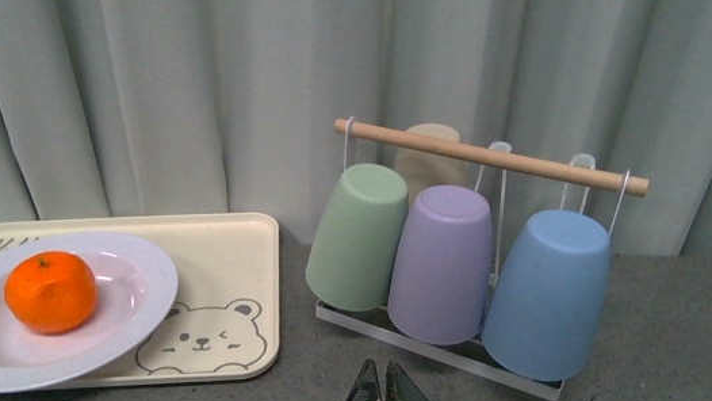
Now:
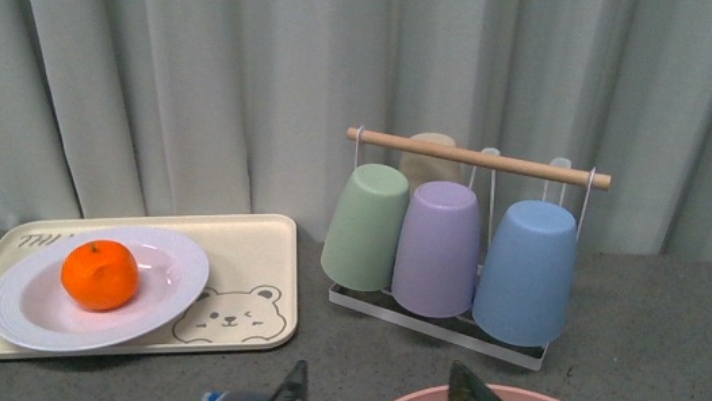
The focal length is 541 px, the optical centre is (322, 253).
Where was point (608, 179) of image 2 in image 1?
[645, 184]
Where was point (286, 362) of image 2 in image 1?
[267, 395]
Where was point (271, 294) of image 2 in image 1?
[250, 310]
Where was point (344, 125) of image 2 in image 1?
[331, 116]
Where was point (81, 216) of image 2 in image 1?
[37, 217]
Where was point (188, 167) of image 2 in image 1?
[155, 162]
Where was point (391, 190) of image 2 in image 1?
[388, 196]
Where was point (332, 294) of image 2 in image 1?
[319, 309]
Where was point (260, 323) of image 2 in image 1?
[237, 345]
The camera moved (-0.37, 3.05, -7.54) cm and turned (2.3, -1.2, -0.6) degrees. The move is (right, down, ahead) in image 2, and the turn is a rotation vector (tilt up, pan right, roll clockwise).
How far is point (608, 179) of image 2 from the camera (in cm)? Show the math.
Match in image 1: (645, 184)
Lens distortion: small
Corrected for the turn = (645, 184) rotated by (-2.3, 1.2, 0.6) degrees = (660, 209)
Shift in x = 660 − 608 = 52 px
Pixels from centre = 660 − 322 = 338 px
Depth = (focal length × move right − pixels from centre × move ahead) ÷ shift = (541 × (-0.37) − 338 × (-7.54)) ÷ 52 = (-200.17 − (-2548.52)) ÷ 52 = 2348.35 ÷ 52 = 45.2 cm
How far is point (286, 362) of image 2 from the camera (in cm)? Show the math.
Match in image 1: (267, 395)
Lens distortion: small
Corrected for the turn = (267, 395) rotated by (-2.3, 1.2, 0.6) degrees = (276, 418)
Shift in y = 418 − 362 = 56 px
Pixels from centre = 418 − 253 = 165 px
Depth = (focal length × move down − pixels from centre × move ahead) ÷ shift = (541 × 3.05 − 165 × (-7.54)) ÷ 56 = (1650.05 − (-1244.1)) ÷ 56 = 2894.15 ÷ 56 = 51.7 cm
